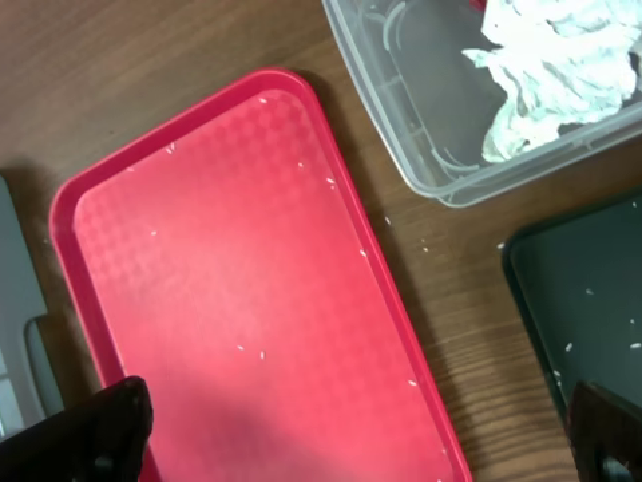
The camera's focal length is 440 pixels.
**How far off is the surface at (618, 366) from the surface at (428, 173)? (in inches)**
7.9 inches

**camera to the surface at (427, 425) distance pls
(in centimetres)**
34.2 centimetres

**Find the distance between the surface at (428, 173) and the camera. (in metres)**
0.334 metres

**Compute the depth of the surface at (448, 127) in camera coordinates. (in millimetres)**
332 millimetres

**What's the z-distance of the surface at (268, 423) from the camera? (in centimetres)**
38.9 centimetres

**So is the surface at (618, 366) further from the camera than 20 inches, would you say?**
nope

